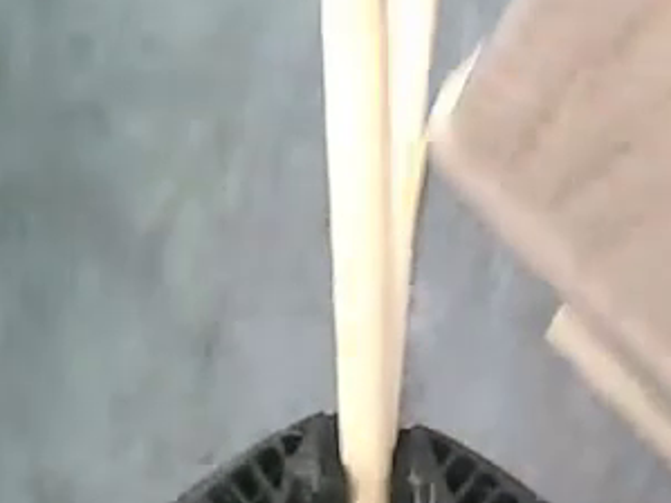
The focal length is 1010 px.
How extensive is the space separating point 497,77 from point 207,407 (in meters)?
0.110

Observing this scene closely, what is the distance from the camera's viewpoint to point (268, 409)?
26.4 centimetres

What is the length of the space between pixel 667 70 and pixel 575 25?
22 mm

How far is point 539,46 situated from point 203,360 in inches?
4.65

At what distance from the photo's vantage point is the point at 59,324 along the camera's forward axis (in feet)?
0.863

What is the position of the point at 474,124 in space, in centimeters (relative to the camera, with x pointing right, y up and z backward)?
(3.6, 3.3, -26.1)

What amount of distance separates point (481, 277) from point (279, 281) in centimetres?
5.6

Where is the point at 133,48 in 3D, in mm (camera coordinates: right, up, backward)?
(-53, 54, -279)

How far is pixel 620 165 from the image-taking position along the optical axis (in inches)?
8.57

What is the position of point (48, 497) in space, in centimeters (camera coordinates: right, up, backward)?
(-6.9, -6.0, -25.4)

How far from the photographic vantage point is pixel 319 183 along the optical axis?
27.9 centimetres

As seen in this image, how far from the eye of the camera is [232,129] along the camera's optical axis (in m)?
0.278

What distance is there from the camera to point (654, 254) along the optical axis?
0.777 feet

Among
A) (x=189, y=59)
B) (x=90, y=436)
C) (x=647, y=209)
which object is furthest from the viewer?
(x=189, y=59)

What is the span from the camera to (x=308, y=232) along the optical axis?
27.6 centimetres

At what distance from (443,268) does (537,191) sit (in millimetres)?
36

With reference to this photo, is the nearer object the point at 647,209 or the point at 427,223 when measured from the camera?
the point at 647,209

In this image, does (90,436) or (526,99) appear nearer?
(526,99)

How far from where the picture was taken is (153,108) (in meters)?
0.276

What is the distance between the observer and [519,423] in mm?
271

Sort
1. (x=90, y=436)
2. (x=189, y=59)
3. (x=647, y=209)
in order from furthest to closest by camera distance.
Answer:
(x=189, y=59), (x=90, y=436), (x=647, y=209)

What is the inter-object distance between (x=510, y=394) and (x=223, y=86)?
0.114 m

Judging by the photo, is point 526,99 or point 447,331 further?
point 447,331
